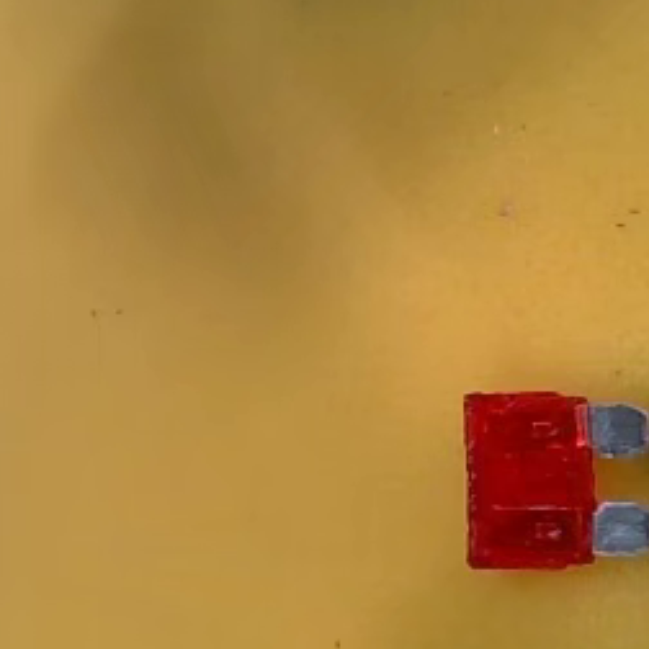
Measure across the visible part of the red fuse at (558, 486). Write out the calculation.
Physical size ≈ 1.7 cm
Edge pixels: (558, 395), (558, 567)
Size in pixels = 567 - 395 = 172 px
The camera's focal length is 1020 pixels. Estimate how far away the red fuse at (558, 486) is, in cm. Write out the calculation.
Depth = focal length · physical size / size in pixels = 1020 · 1.7 / 172 = 10.1 cm
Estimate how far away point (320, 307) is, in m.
0.133
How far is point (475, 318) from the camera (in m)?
0.116
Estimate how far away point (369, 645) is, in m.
0.122
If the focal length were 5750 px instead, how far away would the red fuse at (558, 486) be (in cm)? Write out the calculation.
Depth = focal length · physical size / size in pixels = 5750 · 1.7 / 172 = 56.8 cm
